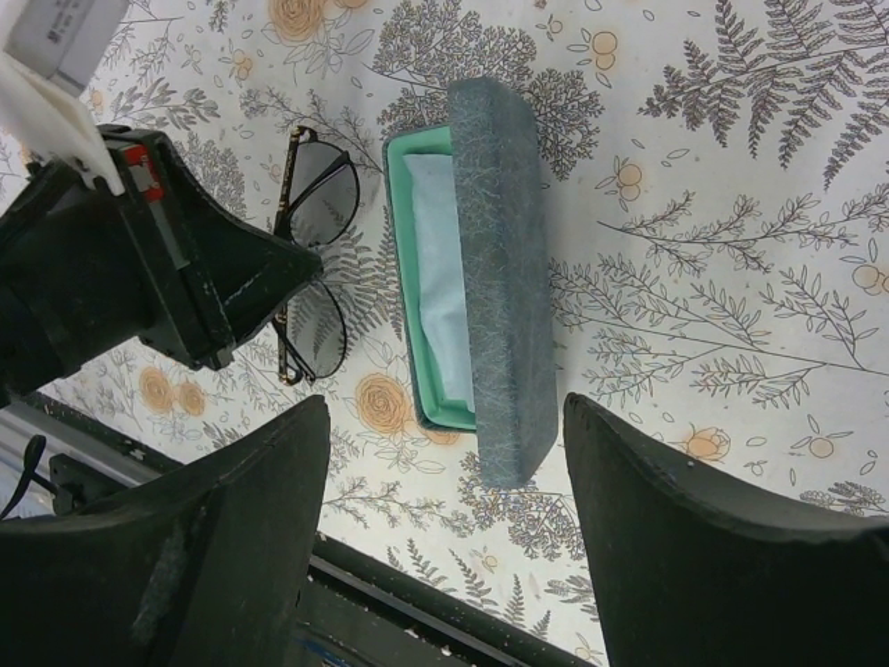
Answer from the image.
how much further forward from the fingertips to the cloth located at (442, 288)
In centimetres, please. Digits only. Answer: 13.7
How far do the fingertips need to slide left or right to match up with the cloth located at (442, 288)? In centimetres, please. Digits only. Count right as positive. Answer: -0.2
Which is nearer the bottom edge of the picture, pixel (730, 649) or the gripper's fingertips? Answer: pixel (730, 649)
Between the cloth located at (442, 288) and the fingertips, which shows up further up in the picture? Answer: the cloth located at (442, 288)
